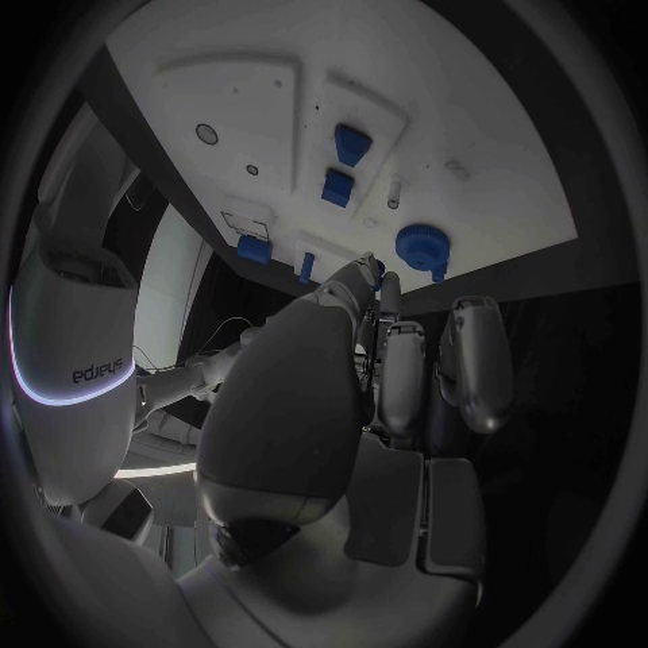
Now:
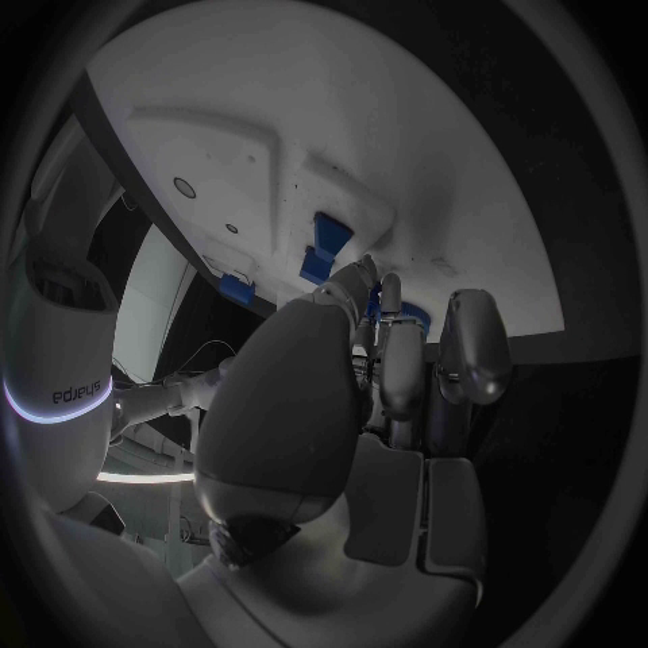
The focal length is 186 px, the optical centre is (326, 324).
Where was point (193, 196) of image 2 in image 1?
[215, 141]
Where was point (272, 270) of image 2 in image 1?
[290, 217]
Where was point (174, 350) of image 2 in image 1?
[194, 338]
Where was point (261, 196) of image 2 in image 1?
[284, 121]
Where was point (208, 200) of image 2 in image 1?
[231, 142]
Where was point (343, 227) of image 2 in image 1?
[362, 136]
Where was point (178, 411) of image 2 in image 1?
[202, 389]
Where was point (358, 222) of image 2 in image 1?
[376, 127]
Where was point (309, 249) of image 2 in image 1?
[330, 171]
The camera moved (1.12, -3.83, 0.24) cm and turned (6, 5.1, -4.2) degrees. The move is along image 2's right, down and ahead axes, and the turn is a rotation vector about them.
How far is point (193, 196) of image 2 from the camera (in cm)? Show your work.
In image 1: (215, 141)
Lens distortion: too large to triangulate
Depth by eye ≈ 11.4 cm
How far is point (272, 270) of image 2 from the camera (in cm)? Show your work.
In image 1: (290, 217)
Lens distortion: too large to triangulate
Depth by eye ≈ 23.7 cm
